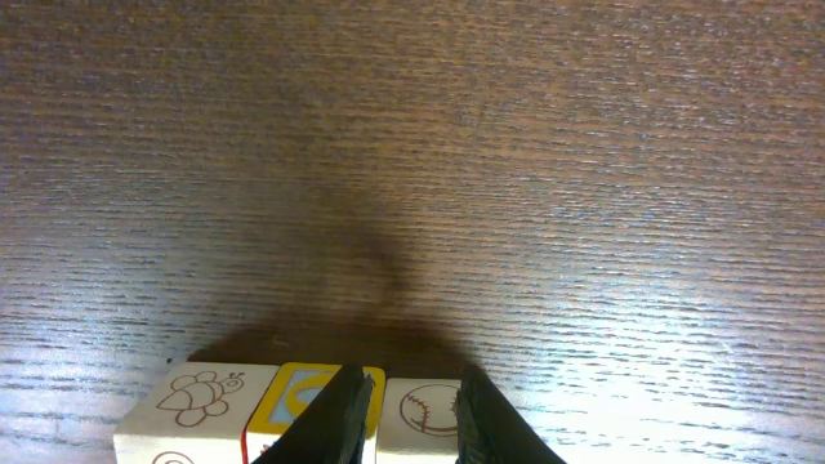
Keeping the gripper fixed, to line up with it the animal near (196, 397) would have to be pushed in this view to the right.
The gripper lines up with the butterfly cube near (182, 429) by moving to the left.
